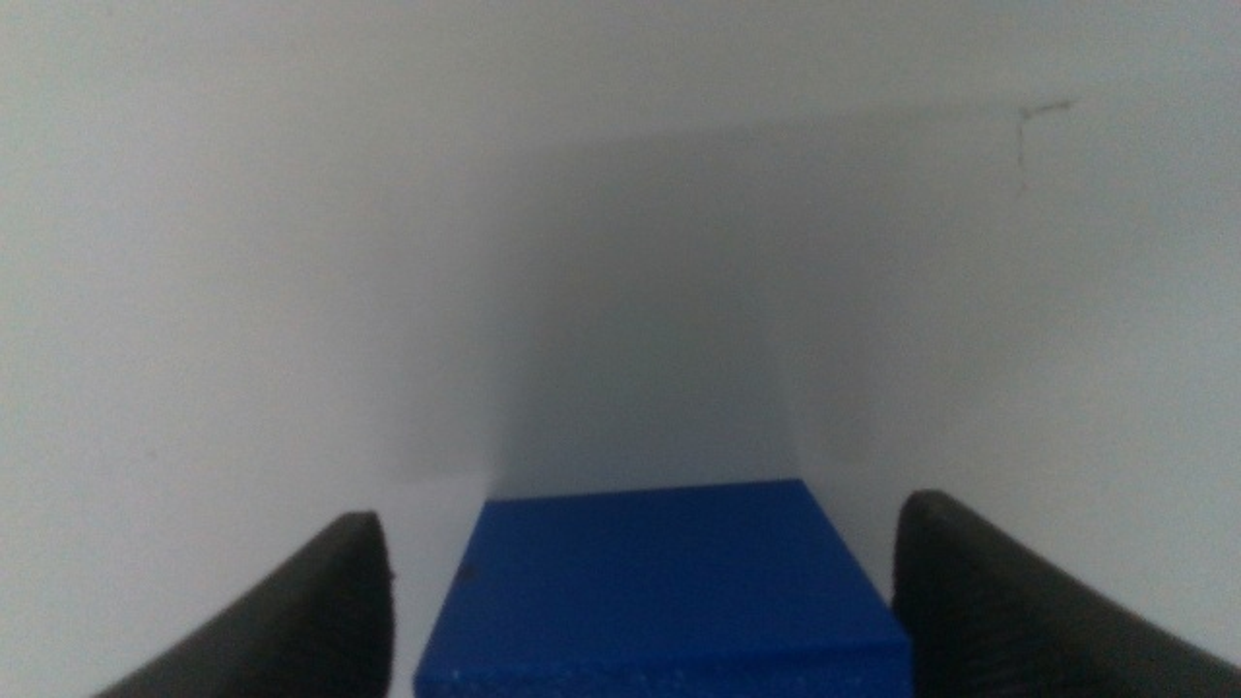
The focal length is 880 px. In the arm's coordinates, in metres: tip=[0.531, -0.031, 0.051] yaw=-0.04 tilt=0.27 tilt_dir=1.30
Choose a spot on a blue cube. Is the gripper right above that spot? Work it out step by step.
Blue cube: at (660, 590)
Where the gripper would land: (645, 563)
Error right in the image ≈ 0.002 m
Error up in the image ≈ -0.003 m
Image right, in the arm's axes = (cos(yaw), sin(yaw)) = (cos(-0.04), sin(-0.04)) = (0.999, -0.040)
Image up, in the arm's axes = (-sin(yaw), cos(yaw)) = (0.040, 0.999)
Move = error right × image right + error up × image up = 0.002 × (0.999, -0.040) + (-0.003) × (0.040, 0.999) = (0.002, -0.003) m
Target = tip + move = (0.531, -0.031) + (0.002, -0.003) = (0.533, -0.034) m
Distance to move = √(0.002² + (-0.003)²) = 0.004 m
Lined up (within 0.02 m)? 0.004 < 0.02, so yes
